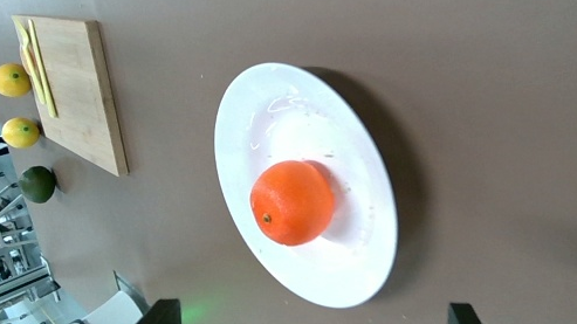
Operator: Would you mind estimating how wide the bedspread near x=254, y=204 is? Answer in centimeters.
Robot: No bedspread visible
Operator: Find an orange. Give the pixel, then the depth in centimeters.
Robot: x=293, y=202, 36.6 cm
